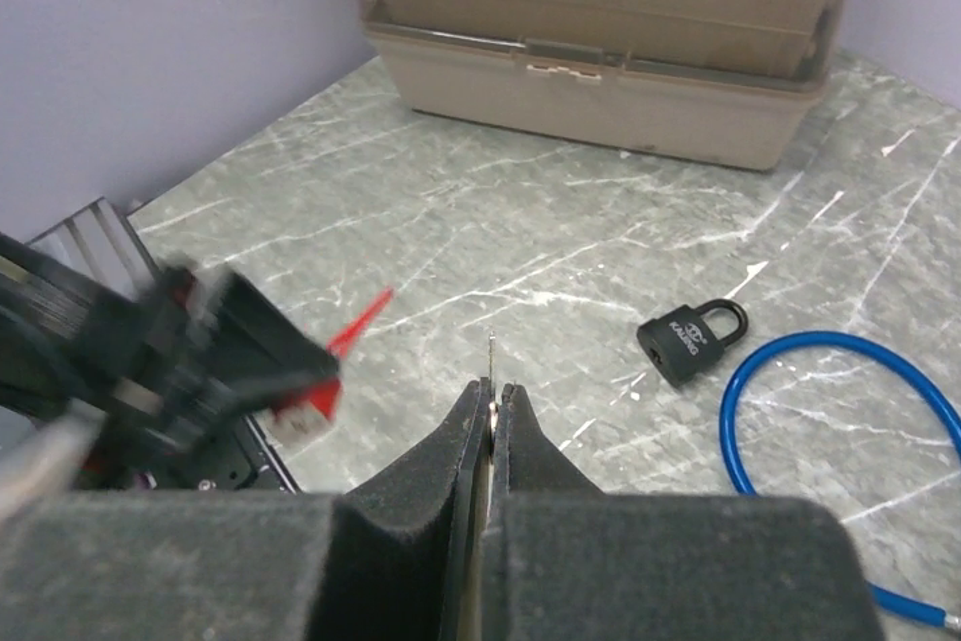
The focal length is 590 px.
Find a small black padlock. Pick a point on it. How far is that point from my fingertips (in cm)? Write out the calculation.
Where the fingertips would meet: at (496, 394), depth ≈ 14.9 cm
Small black padlock: at (681, 344), depth ≈ 46.7 cm
Forward = object depth - fingertip depth = 46.7 - 14.9 = 31.8 cm
Right of the fingertips ≈ 13.6 cm
Down from the fingertips ≈ 0.0 cm
Distance = √(forward² + right² + down²) = √(31.8² + 13.6² + 0.0²) = 34.6 cm
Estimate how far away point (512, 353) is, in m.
0.509
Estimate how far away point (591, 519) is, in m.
0.033
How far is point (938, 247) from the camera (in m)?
0.512
